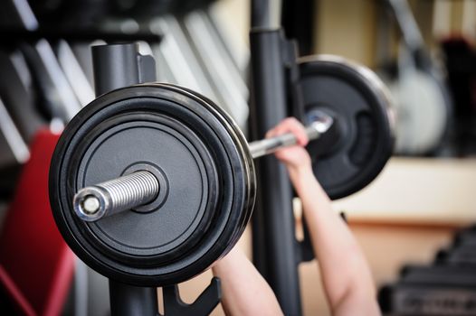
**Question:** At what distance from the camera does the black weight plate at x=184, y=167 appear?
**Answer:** 7 feet.

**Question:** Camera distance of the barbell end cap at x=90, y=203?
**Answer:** 6 feet.

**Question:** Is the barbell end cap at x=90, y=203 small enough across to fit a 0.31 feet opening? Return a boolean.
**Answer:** True

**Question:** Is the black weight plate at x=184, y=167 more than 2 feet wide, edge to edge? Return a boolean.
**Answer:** False

